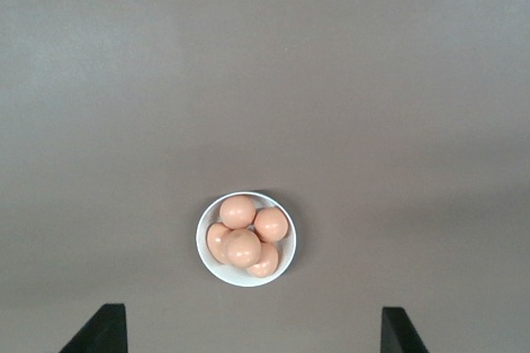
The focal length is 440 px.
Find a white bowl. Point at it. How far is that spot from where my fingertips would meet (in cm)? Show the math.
Where the fingertips would meet: pixel (257, 316), depth ~ 16.4 cm
White bowl: pixel (236, 277), depth ~ 53.0 cm
Forward = object depth - fingertip depth = 53.0 - 16.4 = 36.6 cm
Right of the fingertips ~ -4.9 cm
Down from the fingertips ~ 8.5 cm
Distance = sqrt(forward**2 + right**2 + down**2) = sqrt(36.6**2 + (-4.9)**2 + 8.5**2) = 37.9 cm
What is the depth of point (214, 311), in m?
0.585
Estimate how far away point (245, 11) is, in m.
0.512
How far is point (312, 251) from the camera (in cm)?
56.7
